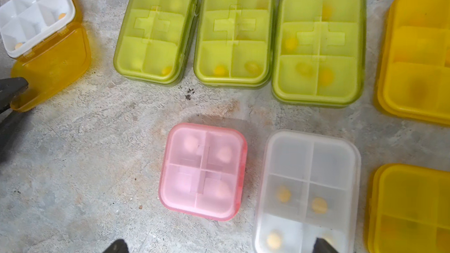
To grasp the pink box, the gripper must open about 7.0 cm.
From the viewpoint of this photo, the pink box is 19.2 cm away.
